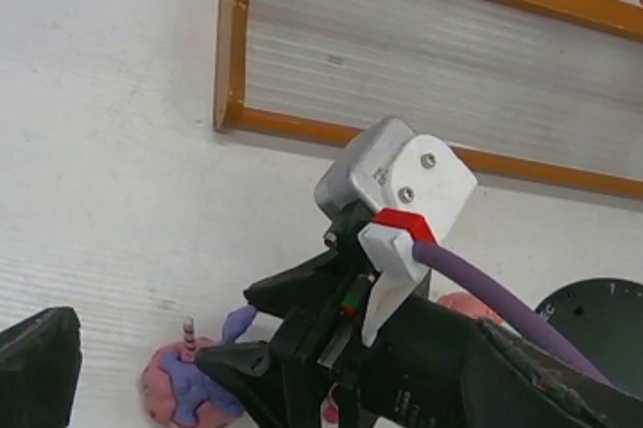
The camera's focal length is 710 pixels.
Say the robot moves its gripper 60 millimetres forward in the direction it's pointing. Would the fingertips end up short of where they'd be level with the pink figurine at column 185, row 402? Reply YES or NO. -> YES
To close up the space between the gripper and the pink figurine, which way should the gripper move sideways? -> left
